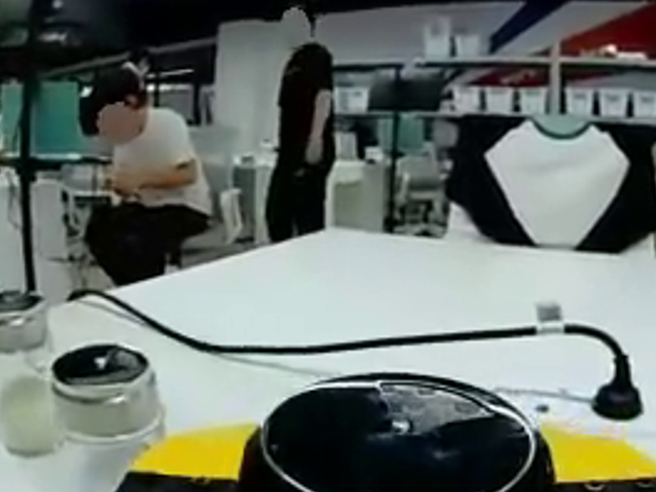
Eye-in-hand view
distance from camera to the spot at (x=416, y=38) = 4810 millimeters
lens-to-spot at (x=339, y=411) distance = 109 millimeters
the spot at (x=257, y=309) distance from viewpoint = 554 millimeters
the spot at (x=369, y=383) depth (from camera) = 119 millimeters
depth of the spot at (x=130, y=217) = 2173 millimeters
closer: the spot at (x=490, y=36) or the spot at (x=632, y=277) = the spot at (x=632, y=277)
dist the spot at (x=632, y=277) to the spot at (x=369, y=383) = 684 millimeters
